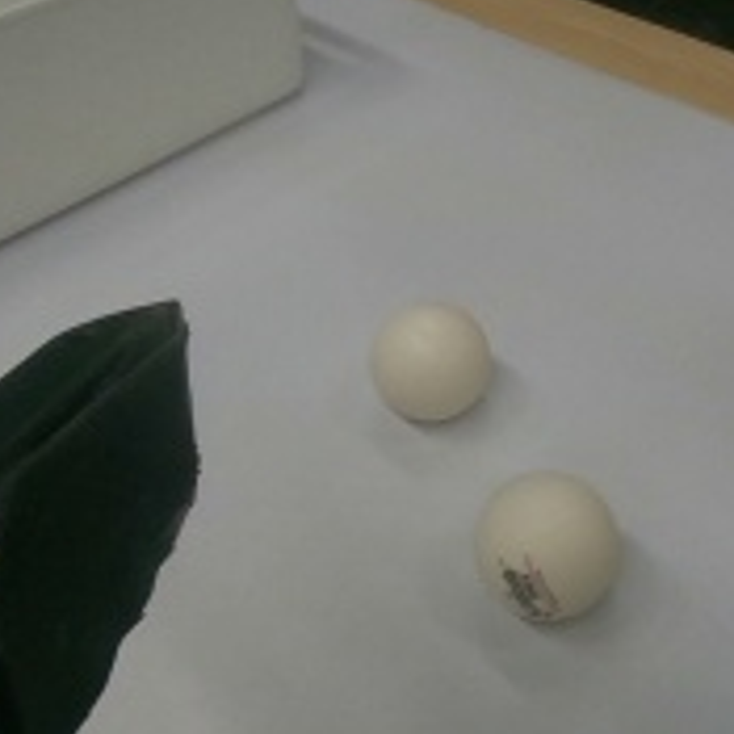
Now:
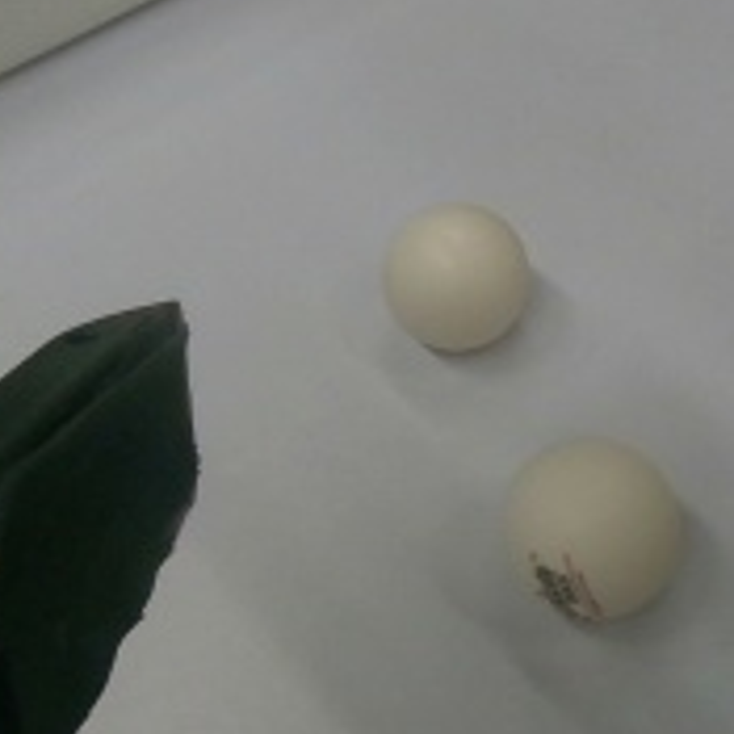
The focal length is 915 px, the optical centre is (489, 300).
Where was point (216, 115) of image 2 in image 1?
[224, 247]
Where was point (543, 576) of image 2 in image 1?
[509, 578]
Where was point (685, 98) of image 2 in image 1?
[614, 218]
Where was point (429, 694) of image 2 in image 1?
[423, 690]
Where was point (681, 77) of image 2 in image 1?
[610, 202]
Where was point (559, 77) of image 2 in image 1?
[510, 206]
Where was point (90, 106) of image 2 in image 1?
[117, 244]
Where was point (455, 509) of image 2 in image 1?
[438, 546]
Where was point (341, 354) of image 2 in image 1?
[338, 430]
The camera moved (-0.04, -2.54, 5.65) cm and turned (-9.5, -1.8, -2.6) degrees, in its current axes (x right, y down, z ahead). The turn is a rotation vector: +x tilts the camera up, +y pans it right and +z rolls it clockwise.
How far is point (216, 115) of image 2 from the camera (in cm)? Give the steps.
Same point in image 1: (224, 247)
Lens distortion: small
Corrected for the turn = (224, 247) rotated by (9.5, 1.8, 2.6) degrees = (255, 81)
Shift in x = 255 − 216 = 39 px
Pixels from centre = 255 − 489 = -234 px
Depth = (focal length × move right − pixels from centre × move ahead) / shift = (915 × (-0.04) − (-234) × 5.65) / 39 = (-36.6 − (-1322.1)) / 39 = 1285.5 / 39 = 33.0 cm
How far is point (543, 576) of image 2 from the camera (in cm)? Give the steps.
Same point in image 1: (509, 578)
Lens distortion: small
Corrected for the turn = (509, 578) rotated by (9.5, 1.8, 2.6) degrees = (528, 420)
Shift in y = 420 − 576 = -156 px
Pixels from centre = 420 − 300 = 120 px
Depth = (focal length × move down − pixels from centre × move ahead) / shift = (915 × (-2.54) − 120 × 5.65) / (-156) = (-2324.1 − 678) / (-156) = -3002.1 / (-156) = 19.2 cm
